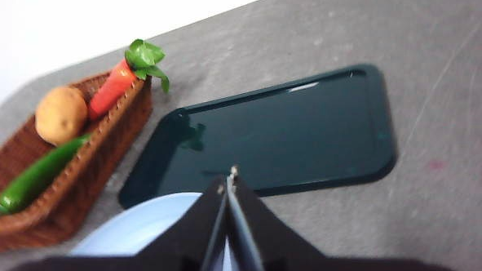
**Is the gap between the fingertips and the blue plate at <144, 224> smaller than 100mm? Answer yes or no.**
No

